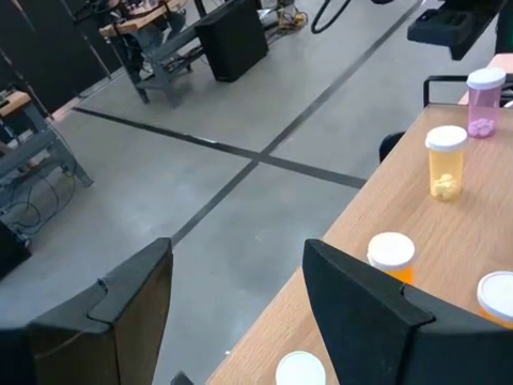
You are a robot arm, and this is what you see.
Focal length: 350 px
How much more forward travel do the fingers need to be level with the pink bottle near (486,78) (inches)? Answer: 8.6
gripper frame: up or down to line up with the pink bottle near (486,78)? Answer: up
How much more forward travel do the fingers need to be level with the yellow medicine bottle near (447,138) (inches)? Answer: 6.6
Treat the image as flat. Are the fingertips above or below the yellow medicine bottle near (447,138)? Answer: below
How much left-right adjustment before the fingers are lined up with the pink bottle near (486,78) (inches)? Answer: right by 9.0
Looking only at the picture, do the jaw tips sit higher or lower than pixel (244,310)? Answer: higher
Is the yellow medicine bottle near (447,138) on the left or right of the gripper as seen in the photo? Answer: right
